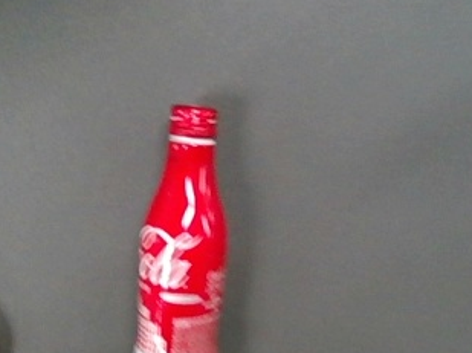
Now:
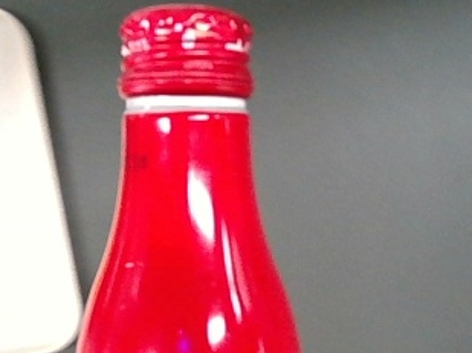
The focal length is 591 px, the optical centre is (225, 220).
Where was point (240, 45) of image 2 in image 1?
moved
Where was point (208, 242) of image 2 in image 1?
moved
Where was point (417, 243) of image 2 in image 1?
[326, 80]
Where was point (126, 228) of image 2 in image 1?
moved
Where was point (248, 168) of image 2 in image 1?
moved
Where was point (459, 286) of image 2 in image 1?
[398, 109]
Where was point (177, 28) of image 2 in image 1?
moved
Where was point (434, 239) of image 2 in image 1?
[344, 66]
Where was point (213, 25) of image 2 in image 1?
moved
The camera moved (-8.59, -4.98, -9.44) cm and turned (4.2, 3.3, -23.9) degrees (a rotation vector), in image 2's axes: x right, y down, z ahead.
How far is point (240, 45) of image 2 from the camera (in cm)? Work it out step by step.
Match in image 1: it moved, so can't triangulate
Depth ≈ 11.5 cm
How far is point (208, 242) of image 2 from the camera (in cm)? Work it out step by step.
Match in image 1: it moved, so can't triangulate
Depth ≈ 11.1 cm
